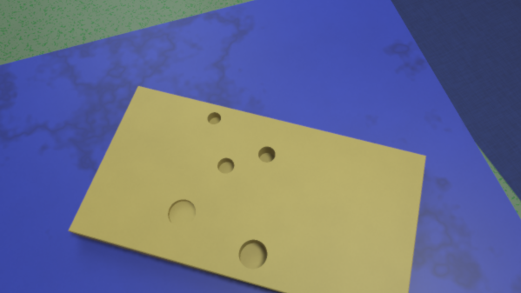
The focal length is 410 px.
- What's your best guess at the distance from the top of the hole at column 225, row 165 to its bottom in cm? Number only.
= 0.7
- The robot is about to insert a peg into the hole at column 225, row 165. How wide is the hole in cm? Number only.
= 1.1
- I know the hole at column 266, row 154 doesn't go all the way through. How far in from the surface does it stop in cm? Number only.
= 1.1
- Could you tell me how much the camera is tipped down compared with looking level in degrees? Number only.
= 66
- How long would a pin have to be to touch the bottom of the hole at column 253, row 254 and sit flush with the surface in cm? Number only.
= 1.1
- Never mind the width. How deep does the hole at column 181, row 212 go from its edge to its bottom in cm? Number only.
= 0.3
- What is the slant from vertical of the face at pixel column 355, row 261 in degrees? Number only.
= 90
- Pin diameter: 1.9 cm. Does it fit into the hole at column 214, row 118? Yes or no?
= No
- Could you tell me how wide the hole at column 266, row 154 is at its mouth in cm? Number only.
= 1.1
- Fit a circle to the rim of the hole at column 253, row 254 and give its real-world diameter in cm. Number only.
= 1.6
